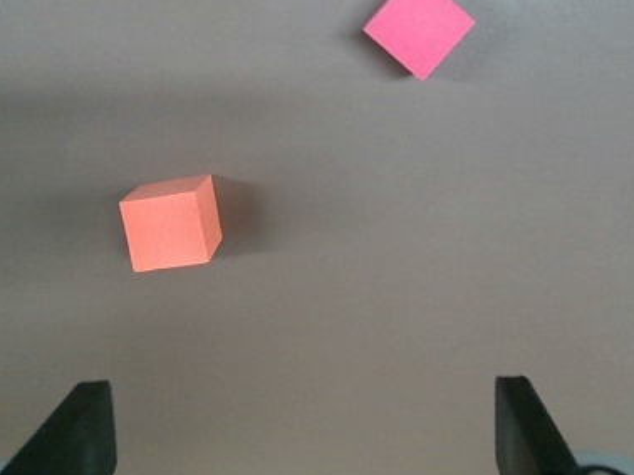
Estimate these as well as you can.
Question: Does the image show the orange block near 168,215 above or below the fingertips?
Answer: The orange block near 168,215 appears above the fingertips in the image.

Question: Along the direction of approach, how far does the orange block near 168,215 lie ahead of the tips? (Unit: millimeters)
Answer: That'd be 344 mm.

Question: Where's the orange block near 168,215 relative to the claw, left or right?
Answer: For the orange block near 168,215, it's left.

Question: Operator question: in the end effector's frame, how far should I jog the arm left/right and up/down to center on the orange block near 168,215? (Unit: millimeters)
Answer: Go 128 mm left and 31 mm down.

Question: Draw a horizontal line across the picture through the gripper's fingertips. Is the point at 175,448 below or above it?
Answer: The point at 175,448 appears below the gripper's fingertips in the picture.

